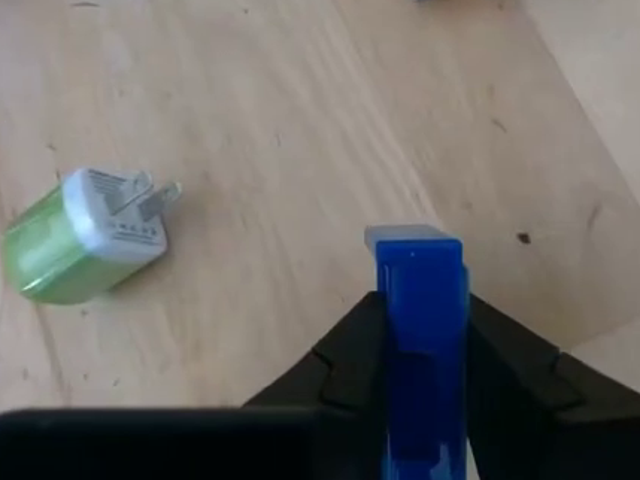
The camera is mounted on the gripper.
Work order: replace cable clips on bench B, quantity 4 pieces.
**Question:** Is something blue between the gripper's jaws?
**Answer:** Yes, it is.

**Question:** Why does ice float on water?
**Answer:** Ice is less dense than liquid water because its molecules are spaced farther apart.

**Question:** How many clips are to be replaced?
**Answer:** 4 pieces

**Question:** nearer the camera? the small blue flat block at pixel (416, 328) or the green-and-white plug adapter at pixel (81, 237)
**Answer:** the small blue flat block

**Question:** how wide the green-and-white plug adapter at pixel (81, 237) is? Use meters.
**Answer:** 0.033 meters

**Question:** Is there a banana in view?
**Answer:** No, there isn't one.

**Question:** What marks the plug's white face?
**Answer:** It has small dark printed text and symbols.

